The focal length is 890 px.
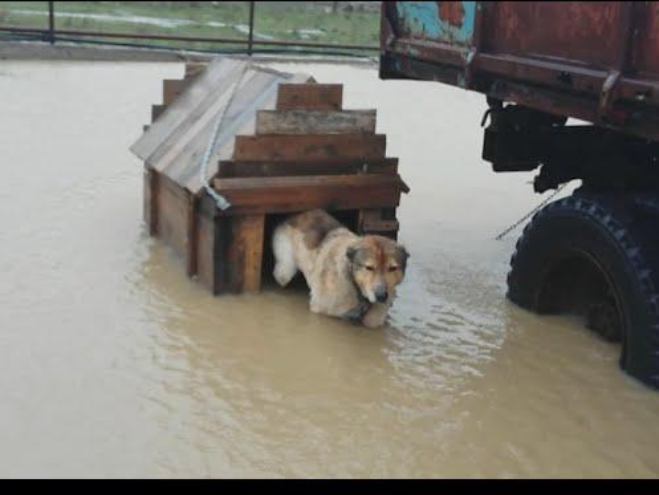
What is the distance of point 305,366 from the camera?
20.4 feet

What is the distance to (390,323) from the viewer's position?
708 centimetres

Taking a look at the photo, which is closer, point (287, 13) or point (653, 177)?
point (653, 177)

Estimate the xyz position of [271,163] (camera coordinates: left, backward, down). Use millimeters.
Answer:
(481, -7329, -688)

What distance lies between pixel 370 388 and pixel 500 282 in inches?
102

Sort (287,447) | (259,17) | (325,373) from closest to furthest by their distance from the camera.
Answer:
(287,447)
(325,373)
(259,17)

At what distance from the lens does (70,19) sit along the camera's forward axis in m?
28.5

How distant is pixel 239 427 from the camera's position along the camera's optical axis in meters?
5.33

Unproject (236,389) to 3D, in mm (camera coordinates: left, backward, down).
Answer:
(607, -5831, 928)

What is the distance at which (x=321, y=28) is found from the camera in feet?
109

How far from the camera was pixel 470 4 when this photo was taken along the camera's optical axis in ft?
22.6

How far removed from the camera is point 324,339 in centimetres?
668

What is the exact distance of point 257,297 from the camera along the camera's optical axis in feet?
24.2

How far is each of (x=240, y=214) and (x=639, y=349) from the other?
3.17 meters

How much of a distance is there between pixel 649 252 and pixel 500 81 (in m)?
1.74

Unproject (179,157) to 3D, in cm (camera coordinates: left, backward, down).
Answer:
(135, -802, -81)

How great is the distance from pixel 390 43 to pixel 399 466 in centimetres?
457

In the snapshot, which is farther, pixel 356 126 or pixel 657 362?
pixel 356 126

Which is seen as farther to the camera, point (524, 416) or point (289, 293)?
point (289, 293)

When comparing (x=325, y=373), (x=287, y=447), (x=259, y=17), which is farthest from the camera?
(x=259, y=17)

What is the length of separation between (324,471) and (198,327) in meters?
2.18

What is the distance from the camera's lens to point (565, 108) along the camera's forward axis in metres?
6.01

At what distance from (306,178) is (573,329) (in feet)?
8.10
